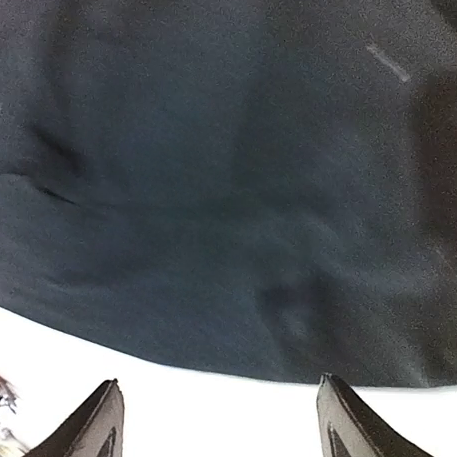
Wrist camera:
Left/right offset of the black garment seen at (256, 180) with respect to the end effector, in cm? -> 1.6 right
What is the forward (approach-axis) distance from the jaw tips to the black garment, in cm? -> 7.5
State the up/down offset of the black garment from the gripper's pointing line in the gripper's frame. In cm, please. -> 4.3 up
